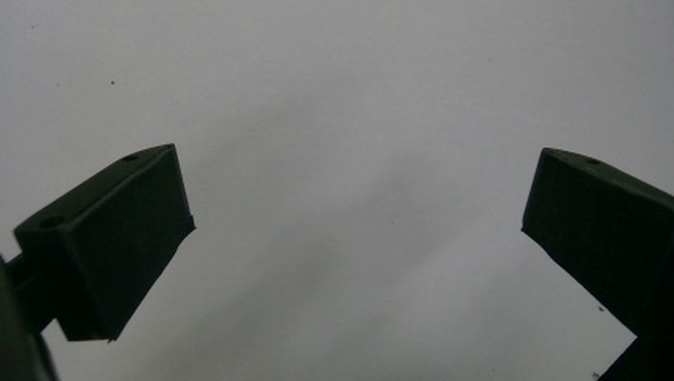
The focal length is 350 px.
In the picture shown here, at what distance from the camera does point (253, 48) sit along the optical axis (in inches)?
7.92

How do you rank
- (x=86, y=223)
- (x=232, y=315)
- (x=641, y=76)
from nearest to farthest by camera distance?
(x=86, y=223) → (x=232, y=315) → (x=641, y=76)

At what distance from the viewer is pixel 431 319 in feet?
0.483

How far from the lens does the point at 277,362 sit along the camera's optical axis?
138mm

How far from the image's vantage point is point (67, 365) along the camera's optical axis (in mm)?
131

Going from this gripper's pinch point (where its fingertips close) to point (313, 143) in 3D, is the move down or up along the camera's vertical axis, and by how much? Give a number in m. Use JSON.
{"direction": "up", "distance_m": 0.020}

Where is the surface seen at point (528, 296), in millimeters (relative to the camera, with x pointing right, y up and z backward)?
(85, -47, -153)

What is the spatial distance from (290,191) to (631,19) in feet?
0.826

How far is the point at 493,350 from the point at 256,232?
0.114 metres

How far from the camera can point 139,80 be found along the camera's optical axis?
188 mm

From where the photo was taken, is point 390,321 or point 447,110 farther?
point 447,110

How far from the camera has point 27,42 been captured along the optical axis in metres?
0.195

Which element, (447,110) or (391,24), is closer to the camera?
(447,110)

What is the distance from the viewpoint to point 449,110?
7.49 inches

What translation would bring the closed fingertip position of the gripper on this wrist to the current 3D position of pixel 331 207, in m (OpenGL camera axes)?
(-0.007, -0.012, -0.057)

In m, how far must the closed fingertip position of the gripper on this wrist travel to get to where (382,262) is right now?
0.063

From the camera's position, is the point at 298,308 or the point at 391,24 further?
the point at 391,24

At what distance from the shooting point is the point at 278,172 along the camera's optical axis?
0.560 feet

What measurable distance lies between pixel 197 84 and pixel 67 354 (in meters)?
0.137

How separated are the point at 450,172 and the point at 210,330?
133 millimetres

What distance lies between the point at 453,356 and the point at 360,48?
0.170m

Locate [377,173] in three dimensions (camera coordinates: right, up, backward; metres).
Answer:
(0.020, 0.009, -0.173)

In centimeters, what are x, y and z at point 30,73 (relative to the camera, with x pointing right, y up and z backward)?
(-16.7, 6.4, -18.6)

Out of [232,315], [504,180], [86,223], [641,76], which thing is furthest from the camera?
[641,76]

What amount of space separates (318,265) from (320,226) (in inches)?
0.73

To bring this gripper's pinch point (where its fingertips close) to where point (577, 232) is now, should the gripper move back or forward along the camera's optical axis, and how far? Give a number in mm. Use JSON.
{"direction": "back", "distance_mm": 33}

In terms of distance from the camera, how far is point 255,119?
18.2cm
